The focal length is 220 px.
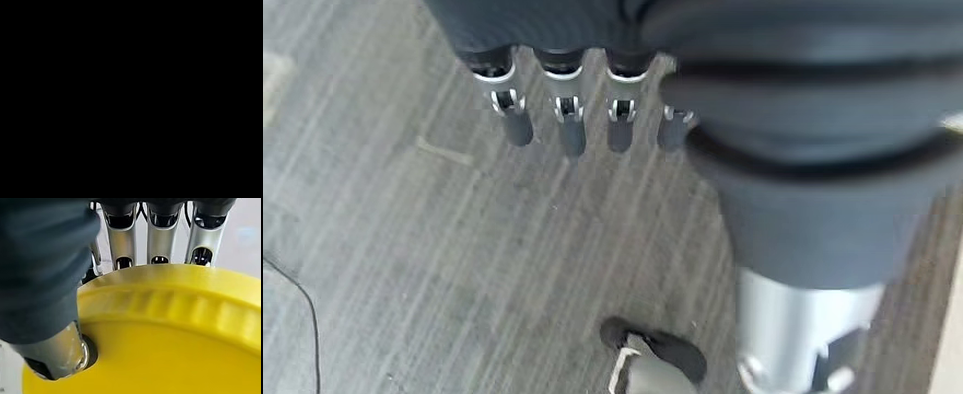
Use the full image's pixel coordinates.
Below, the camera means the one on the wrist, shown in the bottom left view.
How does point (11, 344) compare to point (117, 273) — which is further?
point (117, 273)

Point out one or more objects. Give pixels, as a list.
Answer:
- plate (223,380)

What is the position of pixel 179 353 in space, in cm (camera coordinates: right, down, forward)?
(2.3, 2.6, 10.1)

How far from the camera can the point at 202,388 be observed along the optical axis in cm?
11.1

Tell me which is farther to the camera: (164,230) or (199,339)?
(164,230)

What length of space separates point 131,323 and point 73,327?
2.7 cm

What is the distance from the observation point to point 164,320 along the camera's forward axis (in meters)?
0.091

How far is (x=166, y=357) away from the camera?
0.350 ft

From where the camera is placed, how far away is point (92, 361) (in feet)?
0.403

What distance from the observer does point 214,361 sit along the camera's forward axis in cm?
9.6

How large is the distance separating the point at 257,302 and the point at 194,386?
5.3cm

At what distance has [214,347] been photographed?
0.299 ft

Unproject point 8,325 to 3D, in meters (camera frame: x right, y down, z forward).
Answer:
(-0.034, 0.008, 0.064)

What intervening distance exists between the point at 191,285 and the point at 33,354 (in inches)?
2.59

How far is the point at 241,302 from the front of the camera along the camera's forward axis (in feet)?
0.287

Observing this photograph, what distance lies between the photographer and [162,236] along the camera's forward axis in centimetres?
13.8

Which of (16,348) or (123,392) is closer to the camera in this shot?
(16,348)

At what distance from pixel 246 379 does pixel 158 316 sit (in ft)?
0.159
